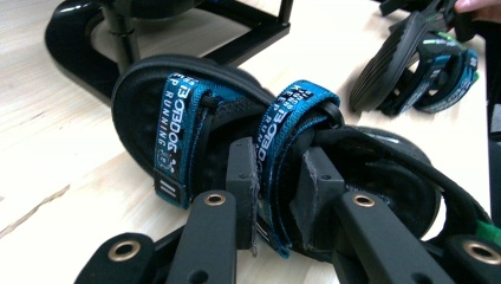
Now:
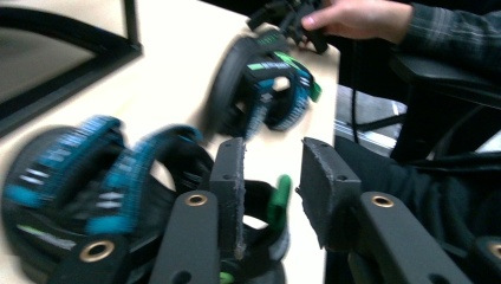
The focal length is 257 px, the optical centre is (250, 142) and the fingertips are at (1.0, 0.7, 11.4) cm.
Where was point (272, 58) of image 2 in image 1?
[439, 36]
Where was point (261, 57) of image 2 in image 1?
[431, 34]
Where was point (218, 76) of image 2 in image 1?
[394, 46]
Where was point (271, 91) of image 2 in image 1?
[442, 68]
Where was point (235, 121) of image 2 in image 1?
[392, 96]
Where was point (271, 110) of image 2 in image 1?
[428, 90]
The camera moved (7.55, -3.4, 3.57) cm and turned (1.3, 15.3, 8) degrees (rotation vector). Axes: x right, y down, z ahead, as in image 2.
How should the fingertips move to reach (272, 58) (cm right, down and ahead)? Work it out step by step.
Match in image 1: (439, 36)
Lens distortion: small
With the camera's turn undone = (439, 36) rotated by (-1.3, -15.3, -8) degrees = (335, 39)
Disparity in x = 335 - 272 = 63 px
Pixels from centre = 335 - 250 = 85 px
Depth = (focal length · move right - pixels from centre · move ahead) / disparity = (257 · 7.55 - 85 · 3.57) / 63 = (1940.35 - 303.45) / 63 = 1636.9 / 63 = 26.0 cm
Right of the camera = (x - centre x) · depth / focal length = (272 - 250) · 26.0 / 257 = 2.2 cm
Down from the camera = (y - centre y) · depth / focal length = (58 - 142) · 26.0 / 257 = -8.5 cm
Offset = (right, down, depth) - fingertips = (2.2, -8.5, 26.0) - (1.0, 0.7, 11.4) = (1.2, -9.2, 14.6) cm
Between the fingers? no
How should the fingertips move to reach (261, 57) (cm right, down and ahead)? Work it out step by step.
Match in image 1: (431, 34)
Lens distortion: small
With the camera's turn undone = (431, 34) rotated by (-1.3, -15.3, -8) degrees = (329, 37)
Disparity in x = 329 - 261 = 68 px
Pixels from centre = 329 - 250 = 79 px
Depth = (focal length · move right - pixels from centre · move ahead) / disparity = (257 · 7.55 - 79 · 3.57) / 68 = (1940.35 - 282.03) / 68 = 1658.32 / 68 = 24.4 cm
Right of the camera = (x - centre x) · depth / focal length = (261 - 250) · 24.4 / 257 = 1.0 cm
Down from the camera = (y - centre y) · depth / focal length = (57 - 142) · 24.4 / 257 = -8.1 cm
Offset = (right, down, depth) - fingertips = (1.0, -8.1, 24.4) - (1.0, 0.7, 11.4) = (0.0, -8.8, 13.0) cm
Between the fingers? no
